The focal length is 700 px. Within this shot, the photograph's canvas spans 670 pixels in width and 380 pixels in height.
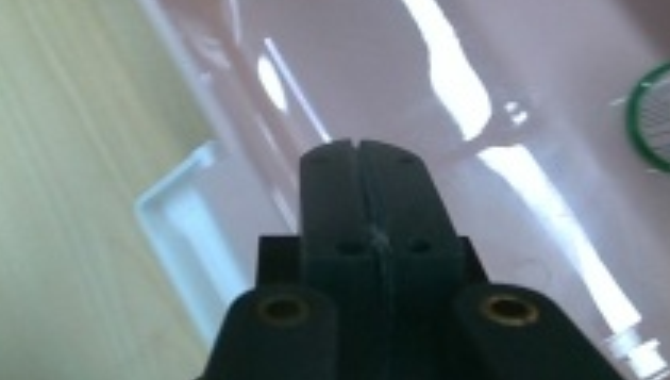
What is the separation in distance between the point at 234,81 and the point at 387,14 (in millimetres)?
61

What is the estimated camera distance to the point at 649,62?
247mm

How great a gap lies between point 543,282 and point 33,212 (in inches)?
7.50

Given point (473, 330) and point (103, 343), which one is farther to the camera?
point (103, 343)

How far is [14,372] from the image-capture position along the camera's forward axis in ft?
0.849

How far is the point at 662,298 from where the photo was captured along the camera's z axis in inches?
9.72

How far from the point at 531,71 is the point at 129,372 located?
18.3 centimetres

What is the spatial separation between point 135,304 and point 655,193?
0.625ft

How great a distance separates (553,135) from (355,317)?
0.616 feet

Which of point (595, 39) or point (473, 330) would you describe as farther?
point (595, 39)

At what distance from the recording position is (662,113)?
0.736 ft

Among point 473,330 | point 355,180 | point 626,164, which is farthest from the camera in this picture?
point 626,164

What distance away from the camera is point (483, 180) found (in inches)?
9.85

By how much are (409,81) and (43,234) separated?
150mm

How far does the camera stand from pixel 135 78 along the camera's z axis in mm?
261

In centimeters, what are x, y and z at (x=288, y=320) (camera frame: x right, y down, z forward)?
(-0.5, 1.3, 7.2)

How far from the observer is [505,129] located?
0.250m

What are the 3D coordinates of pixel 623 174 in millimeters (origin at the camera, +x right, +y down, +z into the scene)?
(100, -6, 248)

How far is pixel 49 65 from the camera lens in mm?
263

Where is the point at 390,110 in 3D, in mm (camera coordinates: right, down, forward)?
(20, -29, 252)

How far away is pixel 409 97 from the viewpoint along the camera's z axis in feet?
0.827

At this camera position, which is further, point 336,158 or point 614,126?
point 614,126

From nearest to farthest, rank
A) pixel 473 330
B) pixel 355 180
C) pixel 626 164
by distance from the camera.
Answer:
pixel 473 330, pixel 355 180, pixel 626 164
